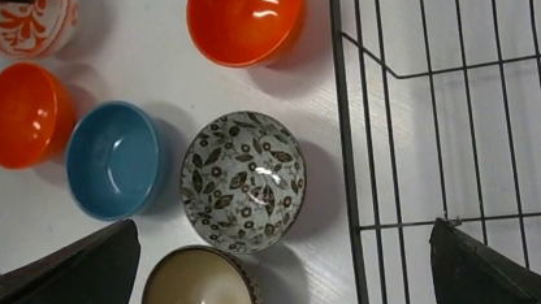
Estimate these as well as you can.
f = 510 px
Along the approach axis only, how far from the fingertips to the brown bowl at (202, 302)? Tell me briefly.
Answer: Approx. 5.0 inches.
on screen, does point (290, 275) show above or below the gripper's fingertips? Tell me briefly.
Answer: Point (290, 275) appears below the gripper's fingertips in the picture.
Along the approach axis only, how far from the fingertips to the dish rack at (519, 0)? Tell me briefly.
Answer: Approx. 10.9 inches.
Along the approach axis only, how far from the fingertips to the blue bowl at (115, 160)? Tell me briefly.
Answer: Approx. 10.5 inches.
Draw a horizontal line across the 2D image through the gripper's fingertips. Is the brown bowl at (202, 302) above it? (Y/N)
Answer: N.
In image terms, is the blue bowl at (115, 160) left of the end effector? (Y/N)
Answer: Y
